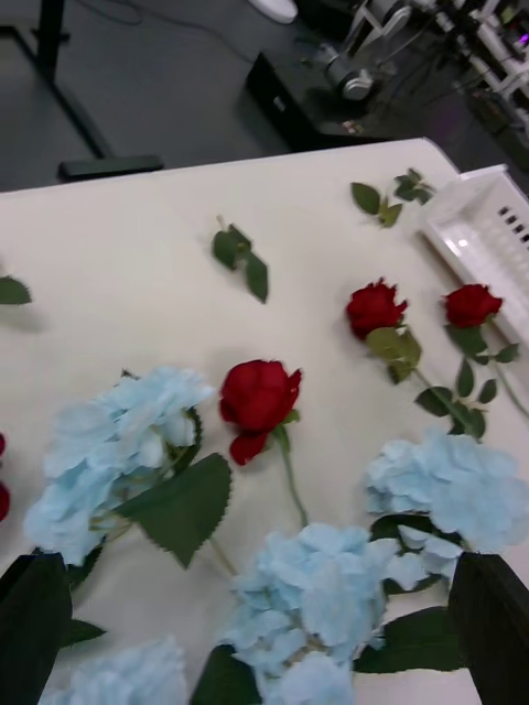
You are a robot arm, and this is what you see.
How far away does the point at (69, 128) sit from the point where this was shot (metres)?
approximately 1.56 metres

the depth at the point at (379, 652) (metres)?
approximately 0.27 metres

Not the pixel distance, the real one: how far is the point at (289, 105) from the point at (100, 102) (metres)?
approximately 0.96 metres

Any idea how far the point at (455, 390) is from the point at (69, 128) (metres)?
approximately 1.61 metres

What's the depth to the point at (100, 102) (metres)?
approximately 1.73 metres

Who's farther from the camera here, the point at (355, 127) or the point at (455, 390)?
the point at (355, 127)

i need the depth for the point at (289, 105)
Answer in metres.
approximately 2.20 metres

